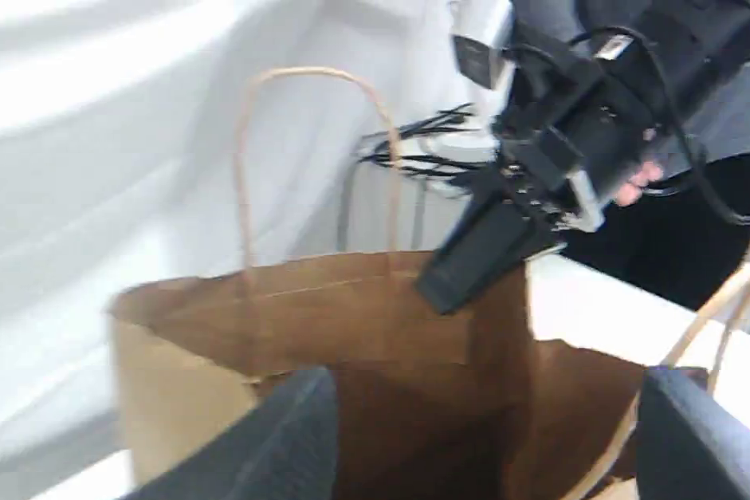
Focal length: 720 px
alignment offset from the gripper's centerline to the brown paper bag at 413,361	3.8 centimeters left, 13.2 centimeters down
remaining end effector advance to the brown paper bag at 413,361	25.7 centimeters
